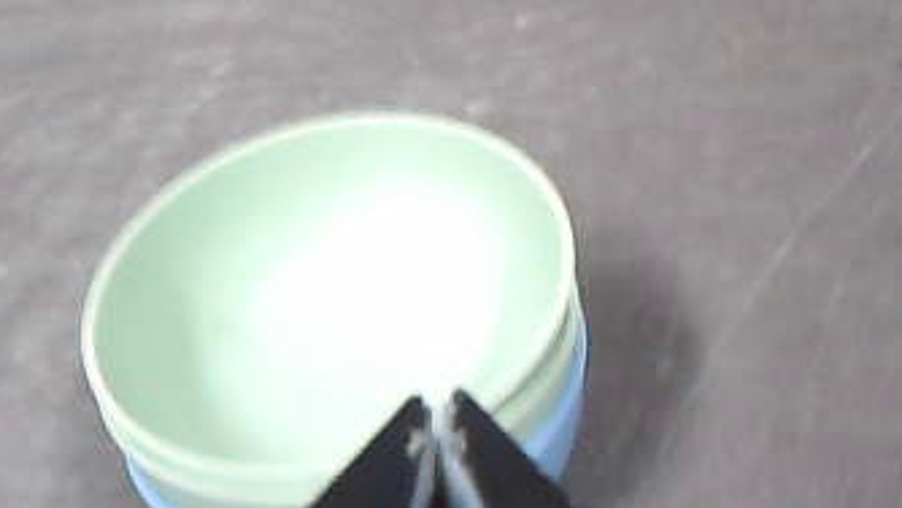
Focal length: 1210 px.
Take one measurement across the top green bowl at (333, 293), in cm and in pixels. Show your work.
Real size ≈ 13.3 cm
Opposite edges: (93, 384), (557, 198)
Size in the image = √((557 − 93)² + (384 − 198)²) = 500 px
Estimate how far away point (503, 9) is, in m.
0.637
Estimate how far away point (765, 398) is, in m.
0.380
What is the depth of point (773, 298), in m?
0.416
